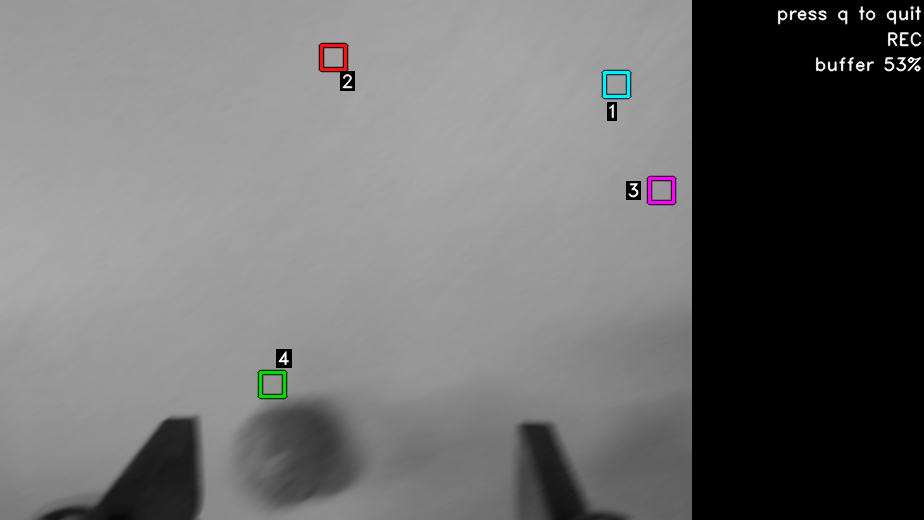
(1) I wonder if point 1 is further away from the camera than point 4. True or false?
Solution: false
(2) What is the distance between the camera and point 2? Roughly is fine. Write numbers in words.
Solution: twenty-three centimetres
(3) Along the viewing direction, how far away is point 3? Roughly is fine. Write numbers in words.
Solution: nineteen centimetres
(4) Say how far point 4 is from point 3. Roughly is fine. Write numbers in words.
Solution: fifteen centimetres
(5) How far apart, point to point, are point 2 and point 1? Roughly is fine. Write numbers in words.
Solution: nine centimetres
